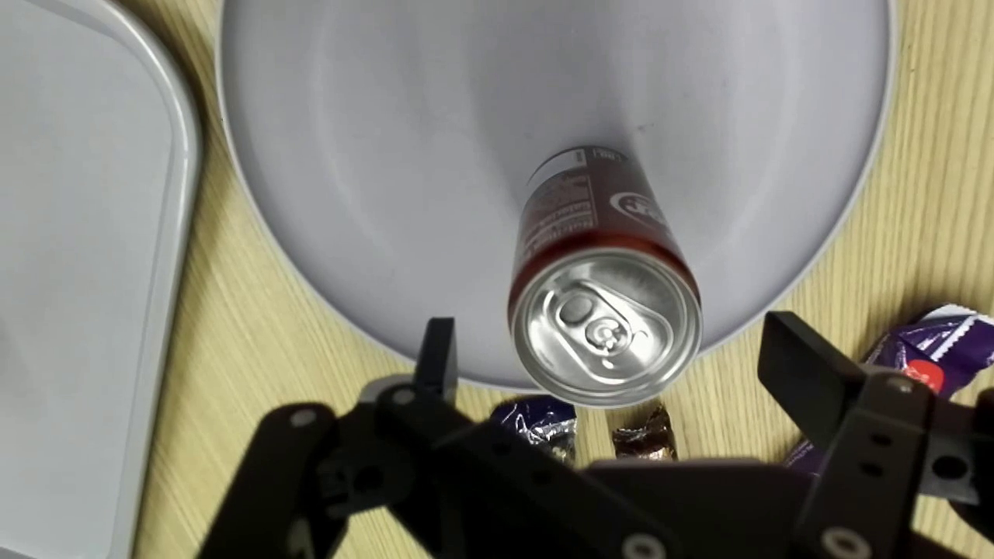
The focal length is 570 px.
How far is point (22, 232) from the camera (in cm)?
28.7
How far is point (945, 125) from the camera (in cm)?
23.2
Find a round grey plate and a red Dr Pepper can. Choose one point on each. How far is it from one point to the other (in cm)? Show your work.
Round grey plate: pixel (401, 103), depth: about 24.3 cm
Red Dr Pepper can: pixel (606, 300), depth: about 15.9 cm
Offset in the image plane: about 10.8 cm
Depth offset = 24.3 - 15.9 = 8.4 cm
Straight-line distance = sqrt(offset in the image plane^2 + depth offset^2) = sqrt(10.8^2 + 8.4^2) = 13.7 cm
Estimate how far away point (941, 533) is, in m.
0.320
